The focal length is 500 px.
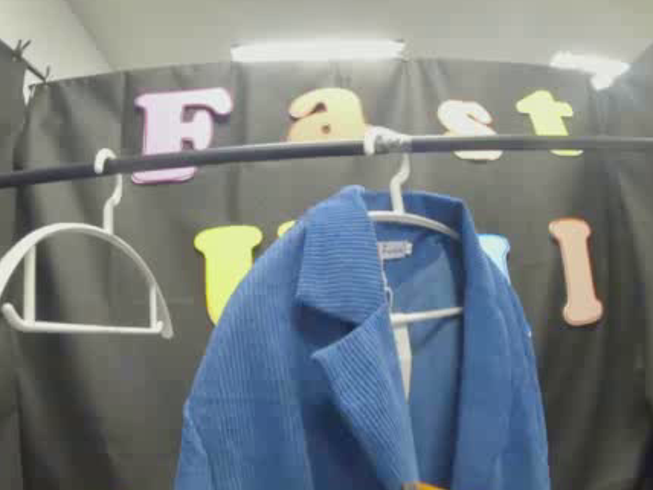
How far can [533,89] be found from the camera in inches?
54.57

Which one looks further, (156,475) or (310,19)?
(310,19)

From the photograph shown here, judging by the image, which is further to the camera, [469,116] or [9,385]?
[469,116]

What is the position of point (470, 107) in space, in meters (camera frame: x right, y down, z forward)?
(0.442, -0.461, 1.368)

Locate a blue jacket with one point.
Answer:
[348,458]

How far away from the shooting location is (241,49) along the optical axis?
2785mm

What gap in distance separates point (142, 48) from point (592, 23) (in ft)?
9.124

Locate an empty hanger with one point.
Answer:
(66, 284)

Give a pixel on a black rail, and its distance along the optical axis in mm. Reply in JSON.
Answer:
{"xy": [330, 150], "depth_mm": 498}

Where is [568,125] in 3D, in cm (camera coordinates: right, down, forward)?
(74.4, -40.2, 131.4)

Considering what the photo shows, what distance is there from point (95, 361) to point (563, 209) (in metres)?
1.258

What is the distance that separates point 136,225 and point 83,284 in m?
0.222

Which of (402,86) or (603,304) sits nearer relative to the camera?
(603,304)

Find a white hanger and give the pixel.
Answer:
[429,316]

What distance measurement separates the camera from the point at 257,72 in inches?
54.72

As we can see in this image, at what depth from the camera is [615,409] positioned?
102.9cm

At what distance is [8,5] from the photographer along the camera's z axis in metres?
1.509

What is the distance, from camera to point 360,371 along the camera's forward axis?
0.287m

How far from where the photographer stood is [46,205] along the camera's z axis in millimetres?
1122

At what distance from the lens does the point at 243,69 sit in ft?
4.561

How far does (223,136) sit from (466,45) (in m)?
2.134
